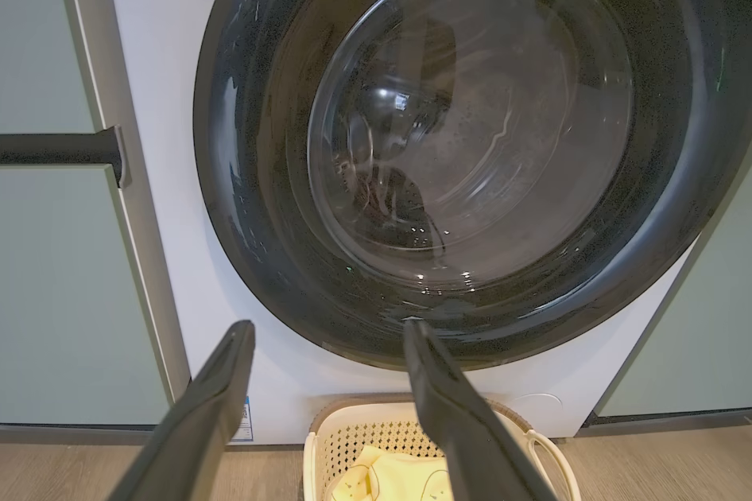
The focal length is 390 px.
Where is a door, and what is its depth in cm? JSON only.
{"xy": [682, 195], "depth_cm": 34.7}
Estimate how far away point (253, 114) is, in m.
0.319
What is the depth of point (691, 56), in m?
0.292
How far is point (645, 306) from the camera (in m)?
0.474
